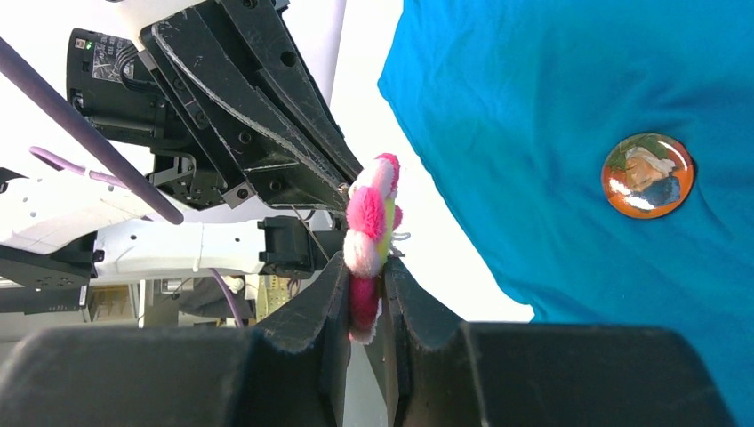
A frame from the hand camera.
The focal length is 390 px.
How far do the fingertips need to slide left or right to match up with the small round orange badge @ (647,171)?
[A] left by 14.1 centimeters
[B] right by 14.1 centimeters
B
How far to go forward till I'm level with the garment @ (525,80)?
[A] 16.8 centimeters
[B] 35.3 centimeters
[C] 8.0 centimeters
A
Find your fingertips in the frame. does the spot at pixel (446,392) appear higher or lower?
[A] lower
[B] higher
A
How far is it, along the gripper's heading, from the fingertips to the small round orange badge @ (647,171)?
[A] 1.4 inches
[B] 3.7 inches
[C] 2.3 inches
C
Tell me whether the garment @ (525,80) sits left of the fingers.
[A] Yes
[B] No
B
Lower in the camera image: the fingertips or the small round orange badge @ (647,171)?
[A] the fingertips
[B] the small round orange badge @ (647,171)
A
